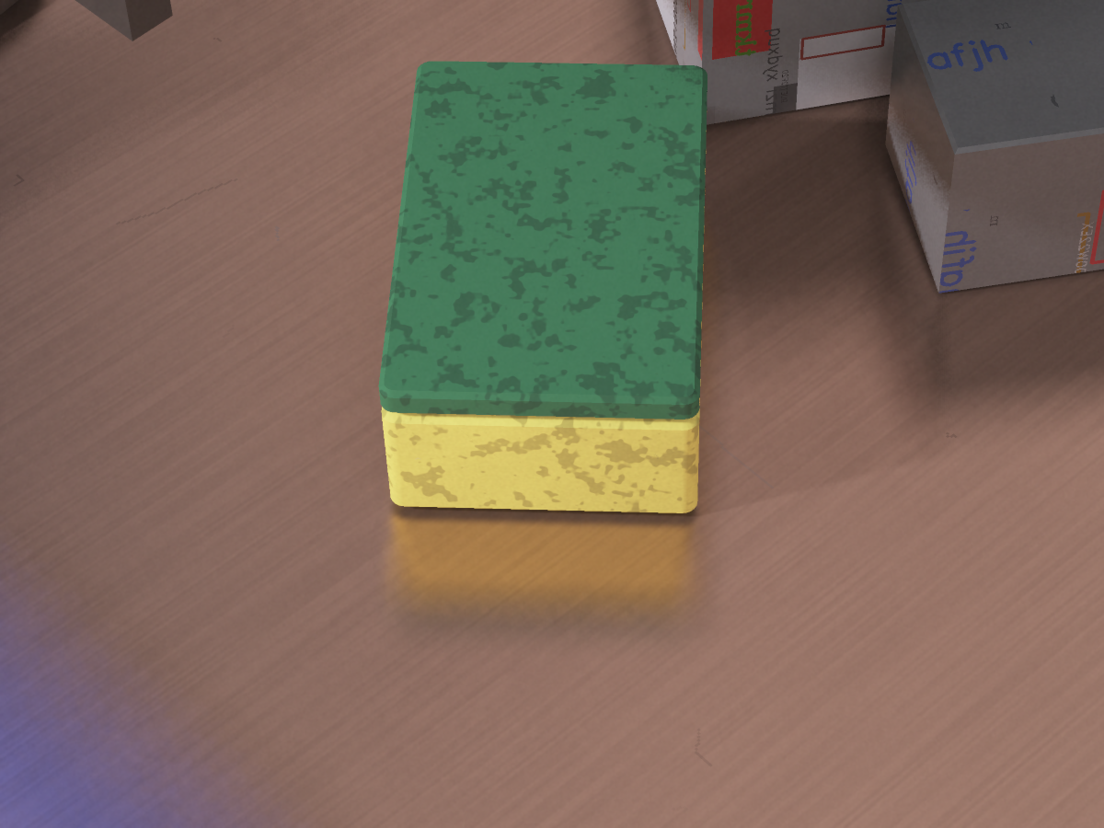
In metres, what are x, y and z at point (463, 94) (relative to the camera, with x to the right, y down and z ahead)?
(-0.017, -0.062, 0.556)

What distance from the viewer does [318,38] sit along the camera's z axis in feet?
2.028

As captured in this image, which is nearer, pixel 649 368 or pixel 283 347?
pixel 649 368

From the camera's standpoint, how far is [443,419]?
51.2 cm

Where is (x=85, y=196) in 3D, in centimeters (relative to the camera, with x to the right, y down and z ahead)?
(-9.6, -4.5, 58.8)

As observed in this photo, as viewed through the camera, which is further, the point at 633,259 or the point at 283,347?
the point at 283,347

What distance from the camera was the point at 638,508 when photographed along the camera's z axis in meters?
0.527

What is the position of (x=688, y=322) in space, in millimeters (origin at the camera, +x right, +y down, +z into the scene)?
(25, -17, 515)

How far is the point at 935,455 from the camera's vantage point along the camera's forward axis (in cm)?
53.8

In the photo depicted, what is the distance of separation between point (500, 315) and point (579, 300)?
0.015 metres

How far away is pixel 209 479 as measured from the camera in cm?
53.8

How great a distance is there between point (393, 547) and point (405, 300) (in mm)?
46

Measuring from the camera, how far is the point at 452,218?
1.752 feet

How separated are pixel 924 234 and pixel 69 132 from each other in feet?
0.592

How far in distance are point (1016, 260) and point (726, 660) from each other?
4.28 inches

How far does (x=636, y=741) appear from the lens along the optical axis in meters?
0.497

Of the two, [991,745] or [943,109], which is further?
[943,109]

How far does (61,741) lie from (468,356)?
0.099 metres

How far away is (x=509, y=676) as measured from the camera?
0.507 m

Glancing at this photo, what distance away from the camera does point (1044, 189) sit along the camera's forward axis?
1.792 feet

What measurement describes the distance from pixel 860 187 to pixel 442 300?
0.354 ft
